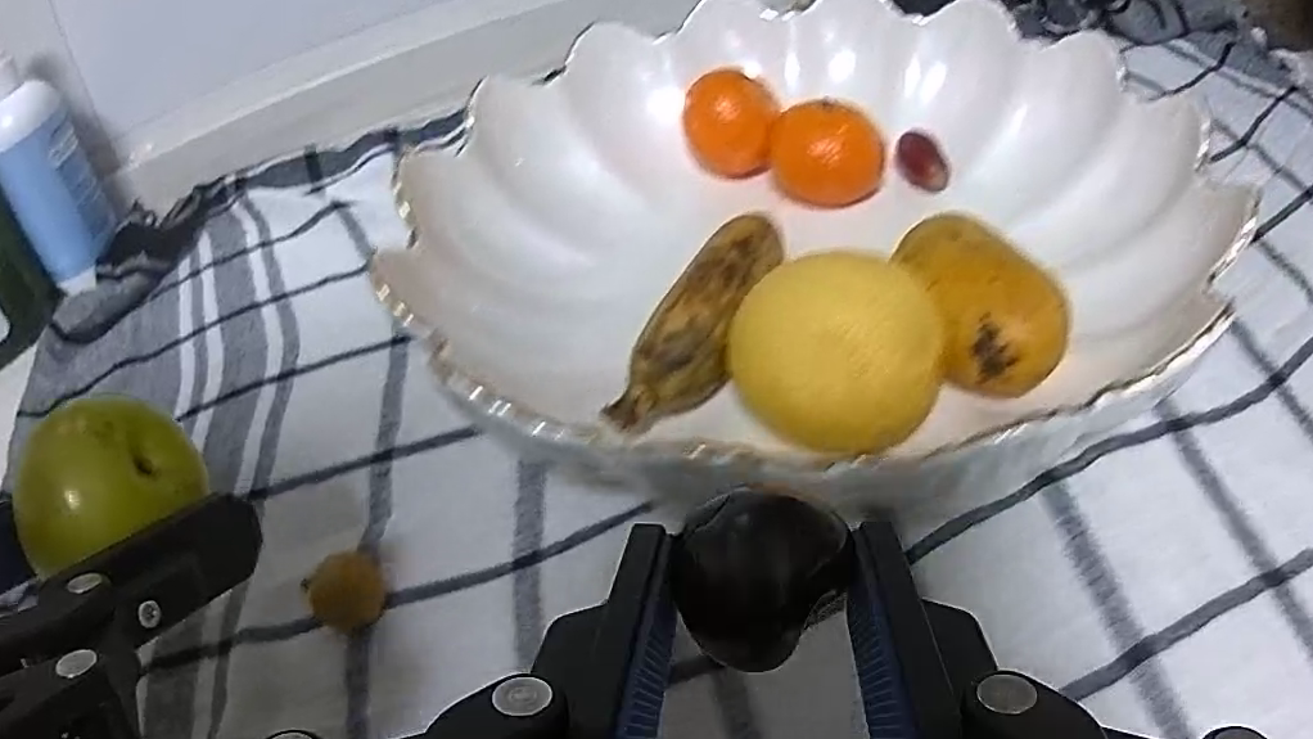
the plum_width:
2.4 centimeters.
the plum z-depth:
10.8 centimeters.
